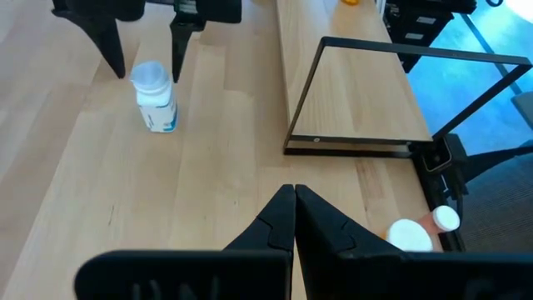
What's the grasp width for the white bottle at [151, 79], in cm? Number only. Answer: 4.1
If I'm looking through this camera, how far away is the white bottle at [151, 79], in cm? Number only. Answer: 29.9
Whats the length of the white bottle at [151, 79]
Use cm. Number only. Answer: 9.1
